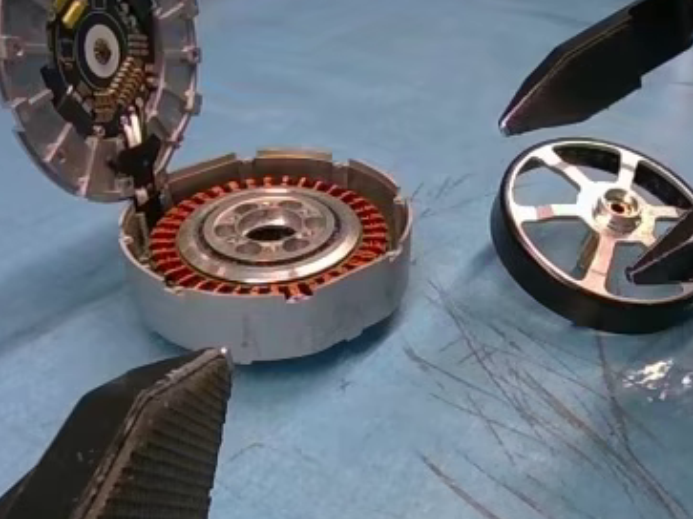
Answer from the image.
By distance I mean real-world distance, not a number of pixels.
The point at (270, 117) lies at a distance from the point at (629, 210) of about 20 centimeters.
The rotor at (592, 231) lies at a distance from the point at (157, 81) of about 15 centimeters.
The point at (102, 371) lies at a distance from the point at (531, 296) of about 14 centimeters.
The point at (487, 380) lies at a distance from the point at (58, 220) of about 18 centimeters.
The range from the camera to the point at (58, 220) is 31 centimeters.
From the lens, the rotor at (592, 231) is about 25 centimeters away.
